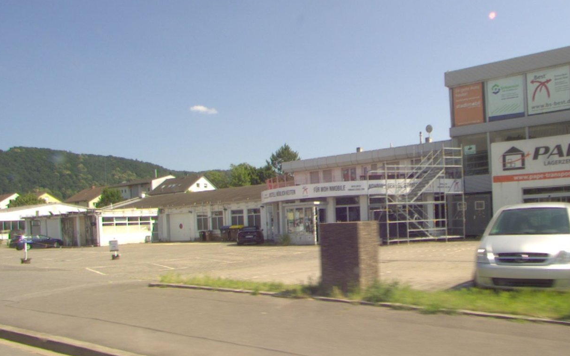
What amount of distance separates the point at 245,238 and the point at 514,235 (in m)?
26.2

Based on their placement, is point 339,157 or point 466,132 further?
point 339,157

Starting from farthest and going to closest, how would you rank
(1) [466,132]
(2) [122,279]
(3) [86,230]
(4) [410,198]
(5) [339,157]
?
(3) [86,230] > (5) [339,157] > (1) [466,132] > (4) [410,198] > (2) [122,279]

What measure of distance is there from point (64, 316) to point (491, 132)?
27872mm

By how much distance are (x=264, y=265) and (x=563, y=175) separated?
19.3m

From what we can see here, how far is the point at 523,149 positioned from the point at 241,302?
2475cm

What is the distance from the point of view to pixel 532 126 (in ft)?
89.7

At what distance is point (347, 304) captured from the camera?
22.3 feet

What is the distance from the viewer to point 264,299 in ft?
25.0

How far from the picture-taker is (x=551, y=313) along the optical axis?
5335 mm

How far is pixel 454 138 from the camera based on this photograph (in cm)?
3064

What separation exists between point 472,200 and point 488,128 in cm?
478

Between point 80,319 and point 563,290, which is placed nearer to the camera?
point 563,290

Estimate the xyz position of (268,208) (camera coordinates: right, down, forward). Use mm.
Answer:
(-1364, 2609, 40558)

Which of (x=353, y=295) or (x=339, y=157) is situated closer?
(x=353, y=295)

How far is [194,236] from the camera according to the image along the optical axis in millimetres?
50366

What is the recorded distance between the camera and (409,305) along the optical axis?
6269 mm

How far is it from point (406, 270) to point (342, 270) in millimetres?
6151

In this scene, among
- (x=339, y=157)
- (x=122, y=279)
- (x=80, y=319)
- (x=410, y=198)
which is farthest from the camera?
(x=339, y=157)

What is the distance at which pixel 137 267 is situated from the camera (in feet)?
59.4

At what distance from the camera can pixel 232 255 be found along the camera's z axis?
22.9m

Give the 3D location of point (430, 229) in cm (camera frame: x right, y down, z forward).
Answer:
(962, 321, 2925)

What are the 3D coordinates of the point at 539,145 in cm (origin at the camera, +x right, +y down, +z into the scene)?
(1522, -197, 2619)
